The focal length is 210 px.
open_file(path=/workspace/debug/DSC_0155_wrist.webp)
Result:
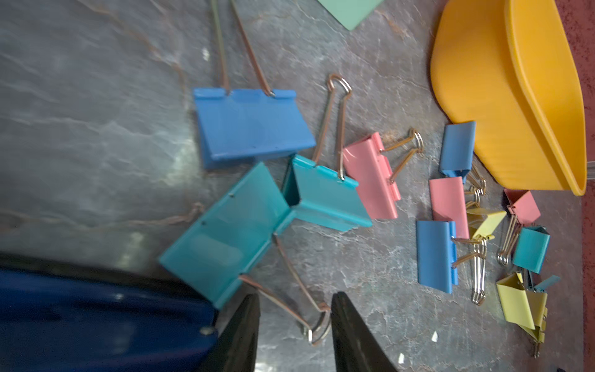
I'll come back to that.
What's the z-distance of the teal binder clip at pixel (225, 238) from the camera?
about 8.3 cm
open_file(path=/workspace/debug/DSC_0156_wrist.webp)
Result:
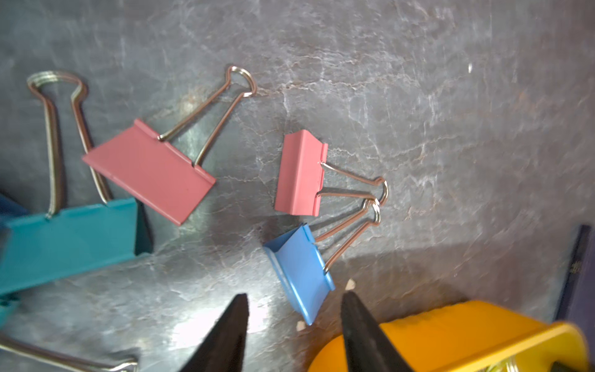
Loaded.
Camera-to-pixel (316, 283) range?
about 14.0 cm
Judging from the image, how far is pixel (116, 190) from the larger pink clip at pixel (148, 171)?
about 2.9 cm
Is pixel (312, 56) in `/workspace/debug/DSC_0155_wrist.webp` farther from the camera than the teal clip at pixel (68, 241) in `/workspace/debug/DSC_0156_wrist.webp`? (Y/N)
Y
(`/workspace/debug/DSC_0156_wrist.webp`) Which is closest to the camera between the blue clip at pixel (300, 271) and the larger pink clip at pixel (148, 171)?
the larger pink clip
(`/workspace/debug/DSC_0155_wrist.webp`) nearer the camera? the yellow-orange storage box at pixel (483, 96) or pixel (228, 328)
pixel (228, 328)
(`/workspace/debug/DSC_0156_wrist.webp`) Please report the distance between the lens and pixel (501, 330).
about 16.0 cm
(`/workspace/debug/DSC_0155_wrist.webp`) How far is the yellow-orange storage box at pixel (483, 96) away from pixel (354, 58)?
about 12.5 cm
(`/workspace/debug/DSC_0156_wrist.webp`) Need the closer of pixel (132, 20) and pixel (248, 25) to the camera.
pixel (132, 20)
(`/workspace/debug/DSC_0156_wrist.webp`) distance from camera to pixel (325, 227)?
about 16.2 cm
